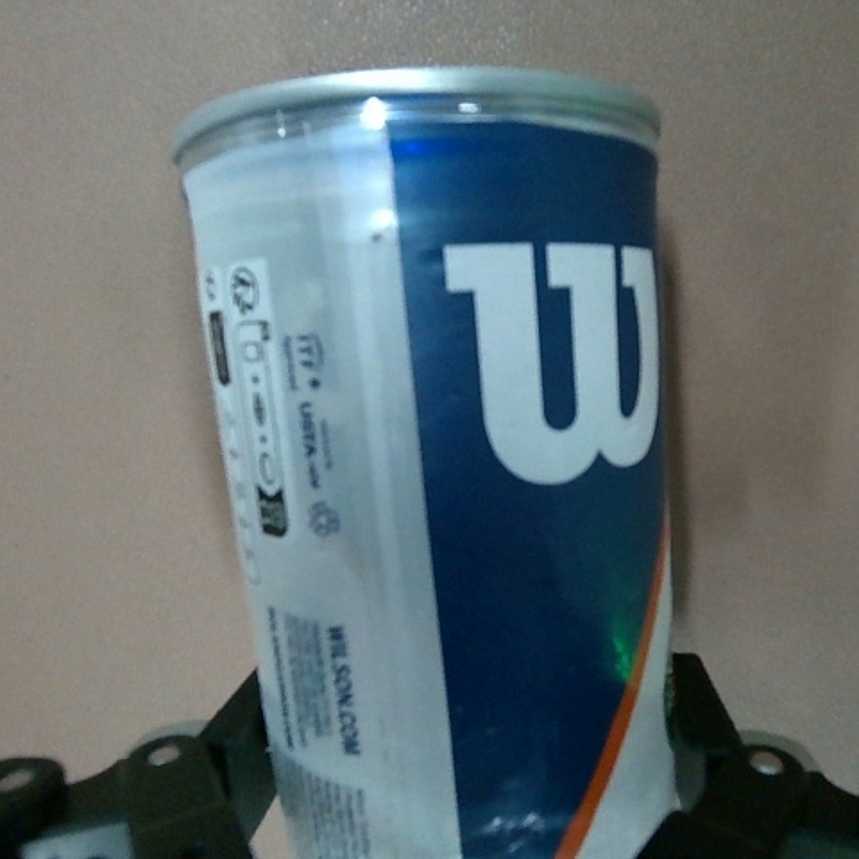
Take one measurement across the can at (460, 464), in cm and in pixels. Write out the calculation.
Physical size: about 6.4 cm
Opposite edges: (227, 471), (662, 459)
Apparent size = sqrt((662 - 227)^2 + (471 - 459)^2) = 435 px
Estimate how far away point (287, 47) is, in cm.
14.5
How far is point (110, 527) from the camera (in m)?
0.168
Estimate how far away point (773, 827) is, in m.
0.090
